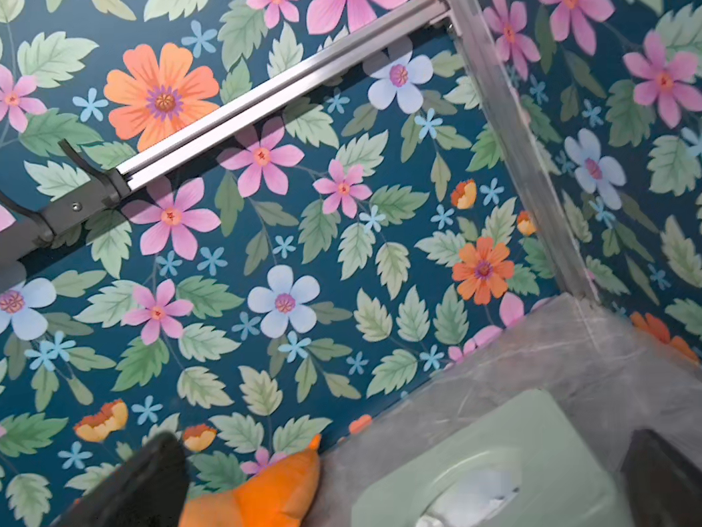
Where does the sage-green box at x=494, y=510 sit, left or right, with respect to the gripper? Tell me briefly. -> Right, I think.
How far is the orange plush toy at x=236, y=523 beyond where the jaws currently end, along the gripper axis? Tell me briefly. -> About 19.1cm along the axis.
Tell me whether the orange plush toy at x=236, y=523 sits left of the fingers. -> Yes.
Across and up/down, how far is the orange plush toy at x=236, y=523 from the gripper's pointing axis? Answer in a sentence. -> Go 14.5cm to the left and 36.0cm down.
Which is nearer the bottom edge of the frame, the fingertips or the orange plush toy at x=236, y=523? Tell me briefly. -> The orange plush toy at x=236, y=523 is closer to the bottom edge than the fingertips.
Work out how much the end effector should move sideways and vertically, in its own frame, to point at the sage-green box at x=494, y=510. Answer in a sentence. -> Go 6.6cm to the right and 19.9cm down.
